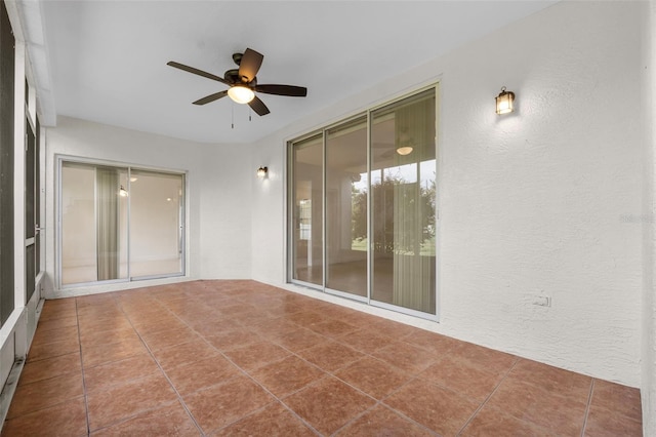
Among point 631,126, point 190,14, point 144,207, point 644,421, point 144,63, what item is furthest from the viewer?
point 144,207

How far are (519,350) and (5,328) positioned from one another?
3980 millimetres

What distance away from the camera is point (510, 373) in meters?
2.29

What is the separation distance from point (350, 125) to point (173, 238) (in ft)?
14.4

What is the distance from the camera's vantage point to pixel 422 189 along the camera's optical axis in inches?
131

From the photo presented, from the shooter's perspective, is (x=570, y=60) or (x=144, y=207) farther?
(x=144, y=207)

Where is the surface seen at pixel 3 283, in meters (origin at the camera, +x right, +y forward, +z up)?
(-2.30, 2.05, -0.46)

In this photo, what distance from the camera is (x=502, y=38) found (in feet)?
8.84

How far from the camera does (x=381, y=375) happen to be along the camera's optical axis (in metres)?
2.27

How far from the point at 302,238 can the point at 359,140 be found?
6.65 feet

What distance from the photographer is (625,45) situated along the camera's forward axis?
2.12 metres

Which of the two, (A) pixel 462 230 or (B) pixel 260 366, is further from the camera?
(A) pixel 462 230

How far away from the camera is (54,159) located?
184 inches

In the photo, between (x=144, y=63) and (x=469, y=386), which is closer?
(x=469, y=386)

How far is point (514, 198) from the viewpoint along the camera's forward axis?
261 cm

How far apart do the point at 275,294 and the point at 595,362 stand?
393 cm

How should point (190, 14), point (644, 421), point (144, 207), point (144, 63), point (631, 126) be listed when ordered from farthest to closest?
point (144, 207) > point (144, 63) > point (190, 14) > point (631, 126) > point (644, 421)

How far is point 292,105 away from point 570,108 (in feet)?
10.9

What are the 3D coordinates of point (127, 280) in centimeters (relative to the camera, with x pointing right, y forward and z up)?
(-373, 538, -115)

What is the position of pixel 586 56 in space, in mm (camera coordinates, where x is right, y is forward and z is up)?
(2023, 2262, 1262)

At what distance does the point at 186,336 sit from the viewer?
304cm

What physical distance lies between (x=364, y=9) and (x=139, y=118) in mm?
4176

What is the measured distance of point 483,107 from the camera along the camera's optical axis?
9.15 ft
